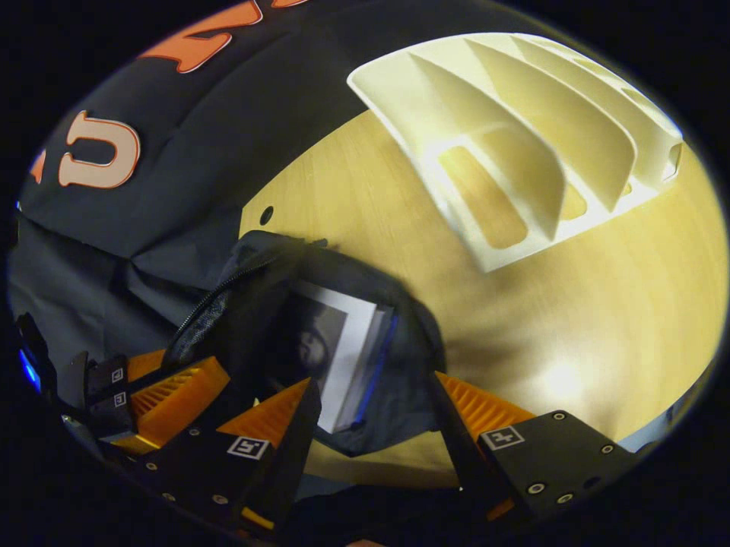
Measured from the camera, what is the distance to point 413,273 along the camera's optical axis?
25.6 cm

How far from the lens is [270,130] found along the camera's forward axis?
0.405 m

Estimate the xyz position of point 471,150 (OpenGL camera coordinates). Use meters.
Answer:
(0.133, 0.177, -0.249)

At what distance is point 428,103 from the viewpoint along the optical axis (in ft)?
0.690

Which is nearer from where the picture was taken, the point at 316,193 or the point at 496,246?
the point at 496,246

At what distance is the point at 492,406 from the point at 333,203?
14.18 inches

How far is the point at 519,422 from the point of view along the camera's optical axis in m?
0.063

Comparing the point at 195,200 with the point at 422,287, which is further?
the point at 195,200

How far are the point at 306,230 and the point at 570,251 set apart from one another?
1.220 feet

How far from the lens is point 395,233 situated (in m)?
0.282

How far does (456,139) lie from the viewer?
0.263 m

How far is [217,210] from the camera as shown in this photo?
601mm

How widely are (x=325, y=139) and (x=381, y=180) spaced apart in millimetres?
270

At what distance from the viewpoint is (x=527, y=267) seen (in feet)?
0.641

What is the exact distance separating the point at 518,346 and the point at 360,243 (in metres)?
0.228

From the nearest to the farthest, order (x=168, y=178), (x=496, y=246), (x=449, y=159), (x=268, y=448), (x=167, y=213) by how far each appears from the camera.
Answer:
(x=268, y=448), (x=496, y=246), (x=449, y=159), (x=168, y=178), (x=167, y=213)

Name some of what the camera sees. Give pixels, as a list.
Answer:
- bookshelf (522, 152)
- schoolbag (411, 365)

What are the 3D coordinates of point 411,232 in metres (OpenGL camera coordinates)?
(0.053, 0.053, -0.270)
